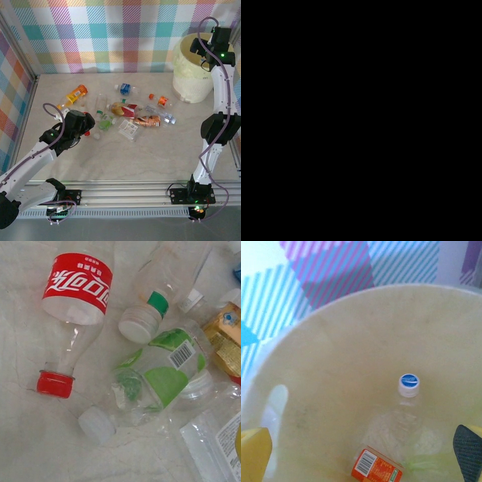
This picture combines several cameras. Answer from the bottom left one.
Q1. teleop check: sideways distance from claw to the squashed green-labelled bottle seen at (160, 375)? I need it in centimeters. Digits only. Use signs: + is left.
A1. -5.3

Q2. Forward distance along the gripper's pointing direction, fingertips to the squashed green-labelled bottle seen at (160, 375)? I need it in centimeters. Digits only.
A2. 13.5

